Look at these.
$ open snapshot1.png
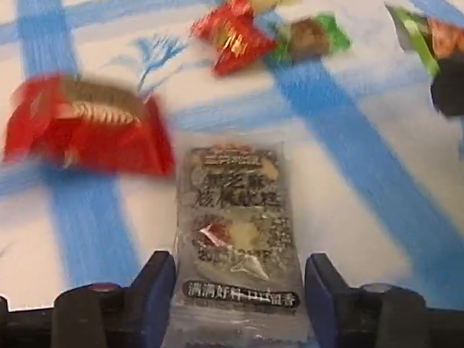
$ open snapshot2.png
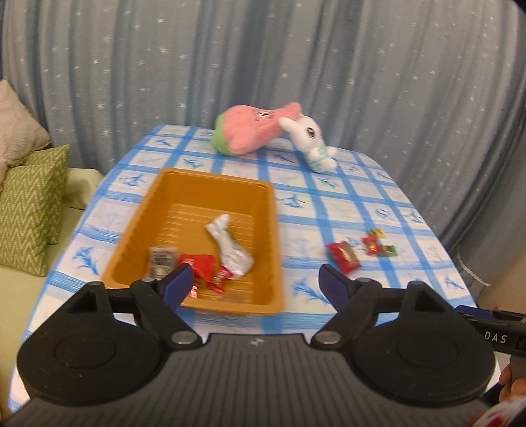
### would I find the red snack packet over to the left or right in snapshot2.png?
right

